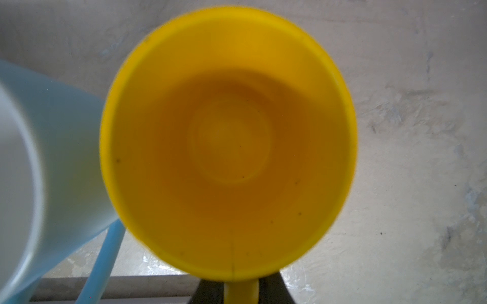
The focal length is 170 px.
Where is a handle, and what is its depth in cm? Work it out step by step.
Pixel: (241, 292)
Opposite edges: (224, 291), (258, 291)
Apparent size = 258 − 224 = 34 px
True size ≈ 1.2 cm
Distance from the camera = focal length × true size ÷ apparent size = 170 × 1.2 ÷ 34 = 6.0 cm
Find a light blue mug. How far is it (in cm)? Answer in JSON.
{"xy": [56, 210], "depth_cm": 5.1}
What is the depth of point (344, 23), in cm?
15.2
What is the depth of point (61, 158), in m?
0.053
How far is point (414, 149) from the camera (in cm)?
15.9
